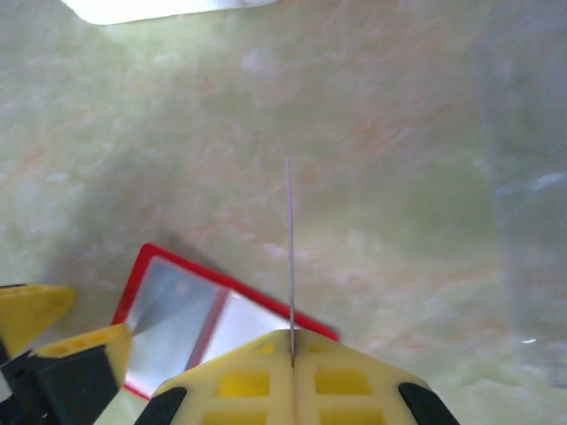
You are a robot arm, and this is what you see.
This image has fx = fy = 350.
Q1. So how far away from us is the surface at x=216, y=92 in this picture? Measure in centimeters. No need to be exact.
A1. 28cm

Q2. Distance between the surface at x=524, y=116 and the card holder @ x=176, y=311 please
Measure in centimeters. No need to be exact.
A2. 27cm

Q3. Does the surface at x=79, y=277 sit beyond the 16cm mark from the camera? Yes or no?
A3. yes

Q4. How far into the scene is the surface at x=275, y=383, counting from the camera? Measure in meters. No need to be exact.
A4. 0.07m

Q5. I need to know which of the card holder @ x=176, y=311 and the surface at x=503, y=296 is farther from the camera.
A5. the card holder @ x=176, y=311

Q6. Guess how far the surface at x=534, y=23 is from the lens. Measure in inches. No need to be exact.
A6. 8in

